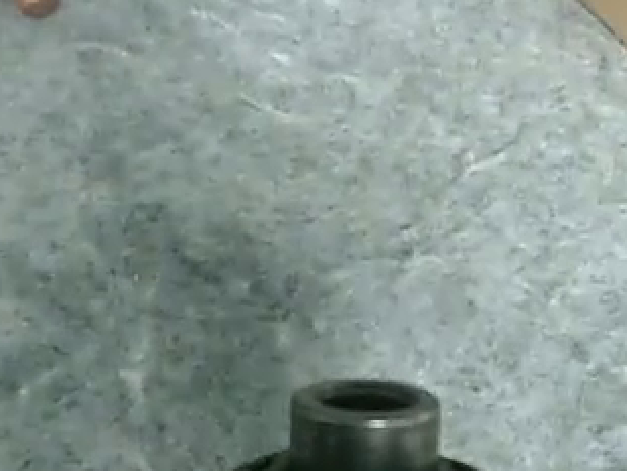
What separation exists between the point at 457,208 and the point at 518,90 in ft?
0.131

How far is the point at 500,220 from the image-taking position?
8.79 inches

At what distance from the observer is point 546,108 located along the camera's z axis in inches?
9.37

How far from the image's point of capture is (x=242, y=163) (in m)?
0.225

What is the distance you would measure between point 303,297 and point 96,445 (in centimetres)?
5.5

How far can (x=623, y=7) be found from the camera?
241 millimetres

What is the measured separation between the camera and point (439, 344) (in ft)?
0.683

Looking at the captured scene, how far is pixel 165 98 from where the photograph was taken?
0.757ft

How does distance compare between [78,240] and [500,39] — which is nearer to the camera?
[78,240]

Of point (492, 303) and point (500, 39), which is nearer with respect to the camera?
point (492, 303)

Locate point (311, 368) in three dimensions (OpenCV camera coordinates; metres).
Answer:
(-0.001, 0.030, 0.204)

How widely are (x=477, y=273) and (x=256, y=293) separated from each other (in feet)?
0.173

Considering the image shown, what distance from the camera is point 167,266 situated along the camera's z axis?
0.695ft

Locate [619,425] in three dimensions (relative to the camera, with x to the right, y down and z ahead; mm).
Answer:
(71, 44, 203)

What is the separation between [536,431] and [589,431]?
0.013 metres

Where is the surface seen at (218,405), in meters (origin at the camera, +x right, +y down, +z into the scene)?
(-0.021, 0.037, 0.200)

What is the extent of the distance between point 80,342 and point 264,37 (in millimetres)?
90

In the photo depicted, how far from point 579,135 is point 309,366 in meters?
0.095

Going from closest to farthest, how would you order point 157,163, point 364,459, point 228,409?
point 364,459 → point 228,409 → point 157,163

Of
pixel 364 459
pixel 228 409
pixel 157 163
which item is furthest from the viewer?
pixel 157 163

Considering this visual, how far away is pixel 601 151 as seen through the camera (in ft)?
0.768

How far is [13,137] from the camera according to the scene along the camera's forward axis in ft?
0.733

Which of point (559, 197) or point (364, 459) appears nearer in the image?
point (364, 459)
